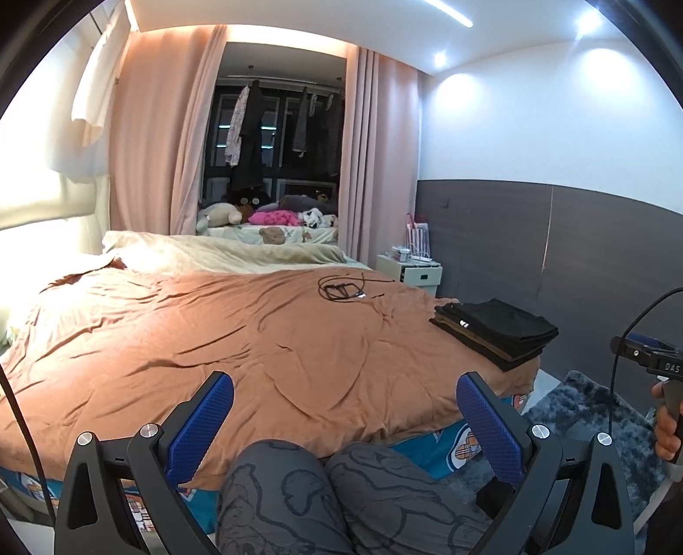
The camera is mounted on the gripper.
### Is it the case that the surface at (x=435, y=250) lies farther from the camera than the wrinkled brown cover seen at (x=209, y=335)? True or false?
true

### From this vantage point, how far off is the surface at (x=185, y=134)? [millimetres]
Its depth is about 1341 millimetres.

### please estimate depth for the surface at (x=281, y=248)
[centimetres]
149.5 centimetres from the camera.

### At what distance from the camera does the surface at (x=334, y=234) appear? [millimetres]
Looks like 2099 millimetres.

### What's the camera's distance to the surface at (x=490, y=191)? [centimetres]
It's 157.6 centimetres away.

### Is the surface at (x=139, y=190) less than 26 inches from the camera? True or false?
false

